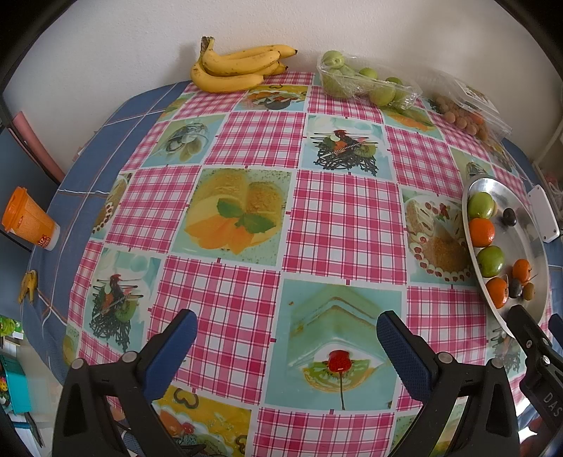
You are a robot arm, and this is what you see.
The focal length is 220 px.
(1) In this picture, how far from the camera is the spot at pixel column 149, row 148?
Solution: 0.289 m.
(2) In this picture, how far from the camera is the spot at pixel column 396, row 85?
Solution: 0.254 m.
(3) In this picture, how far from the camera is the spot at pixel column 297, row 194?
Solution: 0.233 m.
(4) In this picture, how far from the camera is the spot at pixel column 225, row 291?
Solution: 0.194 m.
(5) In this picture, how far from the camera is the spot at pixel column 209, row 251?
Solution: 0.211 m.
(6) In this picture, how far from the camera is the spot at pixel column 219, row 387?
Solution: 0.157 m.
